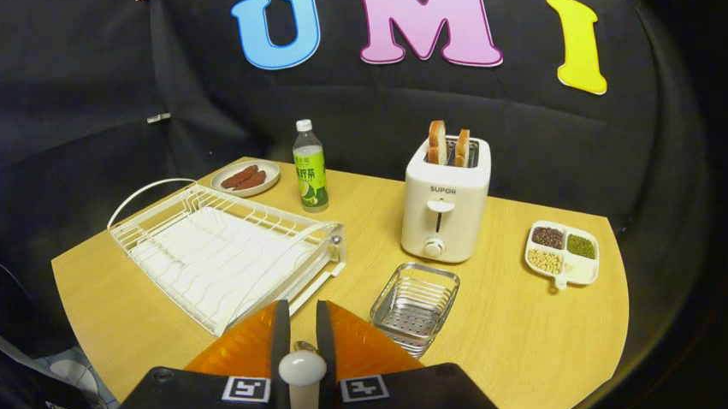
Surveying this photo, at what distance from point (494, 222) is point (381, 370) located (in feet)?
1.654

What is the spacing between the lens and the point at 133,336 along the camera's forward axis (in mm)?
259

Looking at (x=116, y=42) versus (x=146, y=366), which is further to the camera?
(x=116, y=42)

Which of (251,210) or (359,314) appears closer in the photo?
(359,314)

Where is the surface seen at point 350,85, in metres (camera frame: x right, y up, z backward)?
(-0.023, 0.347, -0.657)

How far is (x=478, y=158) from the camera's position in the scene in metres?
0.403

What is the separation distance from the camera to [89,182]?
616 mm

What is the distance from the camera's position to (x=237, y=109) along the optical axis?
31.88 inches

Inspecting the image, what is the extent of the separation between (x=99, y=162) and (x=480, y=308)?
1154 mm

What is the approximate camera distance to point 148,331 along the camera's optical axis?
27.7 cm

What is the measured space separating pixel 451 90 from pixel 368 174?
348 millimetres

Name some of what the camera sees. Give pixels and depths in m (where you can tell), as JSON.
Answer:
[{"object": "white spoon", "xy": [302, 368], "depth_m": 0.076}, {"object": "dish rack", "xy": [226, 257], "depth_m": 0.430}, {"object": "wire basket", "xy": [415, 305]}]

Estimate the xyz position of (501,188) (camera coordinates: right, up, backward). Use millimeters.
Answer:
(371, 42, -684)

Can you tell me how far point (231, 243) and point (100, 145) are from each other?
0.741 metres

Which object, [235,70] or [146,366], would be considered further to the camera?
[235,70]

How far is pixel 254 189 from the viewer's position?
2.056 ft

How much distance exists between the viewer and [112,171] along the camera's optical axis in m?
0.691

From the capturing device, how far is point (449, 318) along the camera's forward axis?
326 mm
